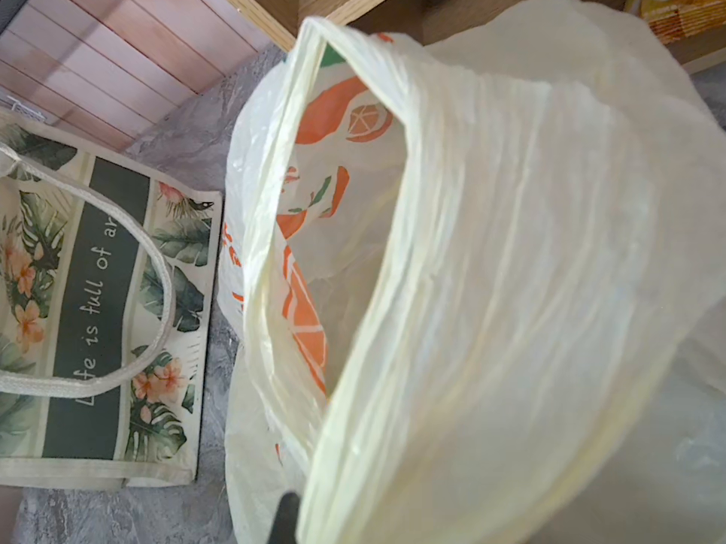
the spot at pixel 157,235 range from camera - 19.9 inches.
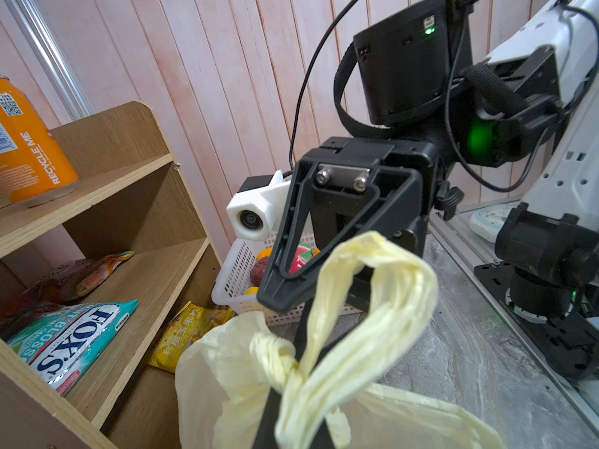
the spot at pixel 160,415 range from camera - 13.9 inches.
